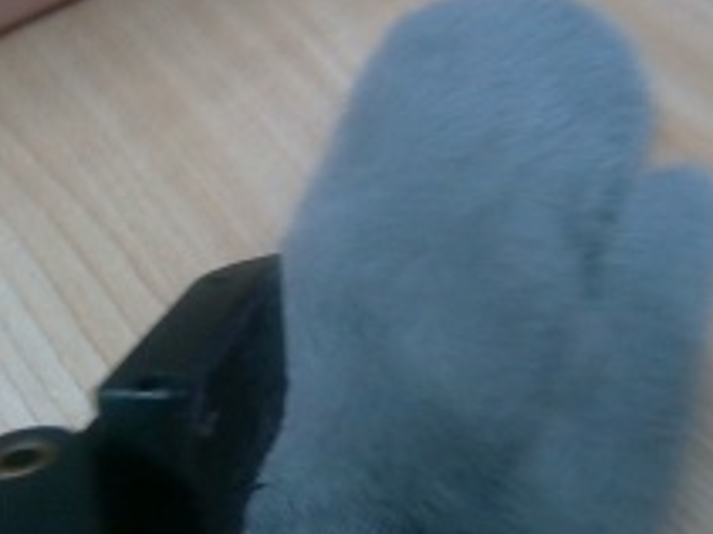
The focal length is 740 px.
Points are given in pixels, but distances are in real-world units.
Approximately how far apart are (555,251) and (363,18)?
11.5 cm

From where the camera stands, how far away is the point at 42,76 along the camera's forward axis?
23.4 centimetres

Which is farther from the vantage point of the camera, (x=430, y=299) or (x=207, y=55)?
(x=207, y=55)

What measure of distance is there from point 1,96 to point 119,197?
56 millimetres

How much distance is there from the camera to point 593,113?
7.63 inches

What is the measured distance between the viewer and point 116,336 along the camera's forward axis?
18.8 cm

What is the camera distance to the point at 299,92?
22.7 cm

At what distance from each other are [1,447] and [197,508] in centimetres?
1.9

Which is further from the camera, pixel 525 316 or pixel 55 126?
pixel 55 126

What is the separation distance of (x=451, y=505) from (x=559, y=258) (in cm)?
6.4

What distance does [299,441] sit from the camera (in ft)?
0.472

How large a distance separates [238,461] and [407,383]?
7.8cm

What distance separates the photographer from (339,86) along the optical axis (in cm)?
22.8

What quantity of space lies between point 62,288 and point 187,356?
0.133 m

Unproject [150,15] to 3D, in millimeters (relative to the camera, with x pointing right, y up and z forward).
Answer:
(-66, 81, 246)

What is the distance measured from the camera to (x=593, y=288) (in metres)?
0.169

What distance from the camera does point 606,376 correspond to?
15.9 centimetres

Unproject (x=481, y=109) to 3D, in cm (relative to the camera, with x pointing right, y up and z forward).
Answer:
(3.4, 4.2, 19.6)

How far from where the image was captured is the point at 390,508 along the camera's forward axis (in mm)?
143

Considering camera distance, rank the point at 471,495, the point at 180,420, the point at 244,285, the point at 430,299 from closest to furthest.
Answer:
the point at 180,420 → the point at 244,285 → the point at 471,495 → the point at 430,299

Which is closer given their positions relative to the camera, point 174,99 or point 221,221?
point 221,221

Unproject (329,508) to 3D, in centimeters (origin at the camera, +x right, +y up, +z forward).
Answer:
(-0.5, -4.4, 13.5)

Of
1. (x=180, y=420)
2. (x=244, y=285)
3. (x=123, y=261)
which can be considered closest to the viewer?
(x=180, y=420)
